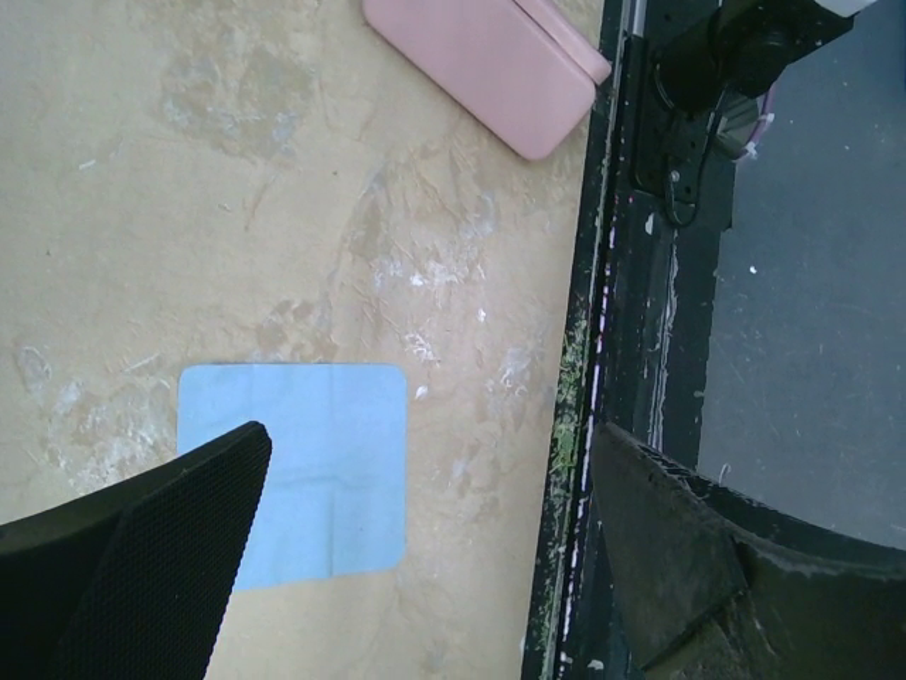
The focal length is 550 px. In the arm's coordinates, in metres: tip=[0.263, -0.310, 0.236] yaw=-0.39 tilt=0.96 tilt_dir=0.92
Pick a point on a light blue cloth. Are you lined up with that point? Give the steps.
Light blue cloth: at (331, 510)
Spot straight below the gripper: (322, 410)
Gap right in the image ≈ 0.007 m
Gap up in the image ≈ -0.064 m
Image right, in the arm's axes = (cos(yaw), sin(yaw)) = (cos(-0.39), sin(-0.39)) = (0.925, -0.380)
Image up, in the arm's axes = (-sin(yaw), cos(yaw)) = (0.380, 0.925)
Move = gap right × image right + gap up × image up = 0.007 × (0.925, -0.380) + (-0.064) × (0.380, 0.925) = (-0.018, -0.062) m
Goal = tip + move = (0.263, -0.310) + (-0.018, -0.062) = (0.245, -0.372) m
Distance to move = √((-0.018)² + (-0.062)²) = 0.065 m
Lined up (within 0.02 m)? 0.065 ≥ 0.02, so no
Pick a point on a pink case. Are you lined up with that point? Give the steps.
Pink case: at (511, 60)
Spot straight below the gripper: (322, 410)
Gap right in the image ≈ 0.115 m
Gap up in the image ≈ 0.236 m
Image right, in the arm's axes = (cos(yaw), sin(yaw)) = (cos(-0.39), sin(-0.39)) = (0.925, -0.380)
Image up, in the arm's axes = (-sin(yaw), cos(yaw)) = (0.380, 0.925)
Move = gap right × image right + gap up × image up = 0.115 × (0.925, -0.380) + 0.236 × (0.380, 0.925) = (0.196, 0.175) m
Goal = tip + move = (0.263, -0.310) + (0.196, 0.175) = (0.459, -0.135) m
Distance to move = √(0.196² + 0.175²) = 0.263 m
Lined up (within 0.02 m)? 0.263 ≥ 0.02, so no
